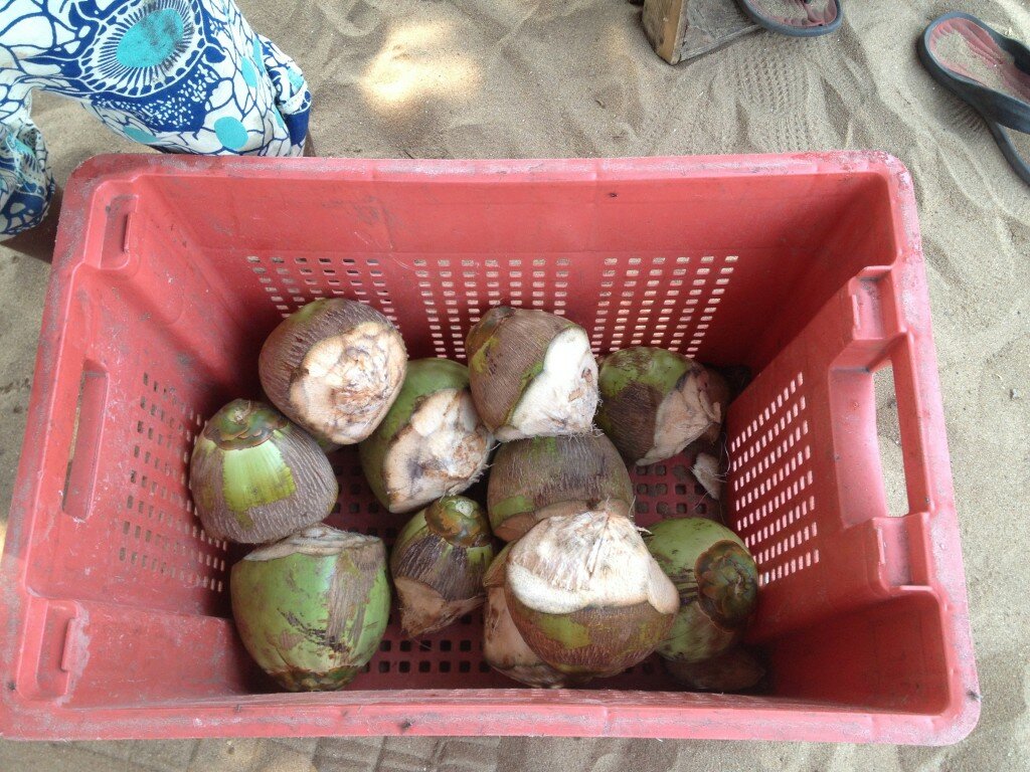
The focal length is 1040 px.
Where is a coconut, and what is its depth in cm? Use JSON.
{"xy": [587, 593], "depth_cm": 89.5}
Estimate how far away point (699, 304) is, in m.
1.10
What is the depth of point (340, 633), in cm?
98.6
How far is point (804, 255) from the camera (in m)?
1.01
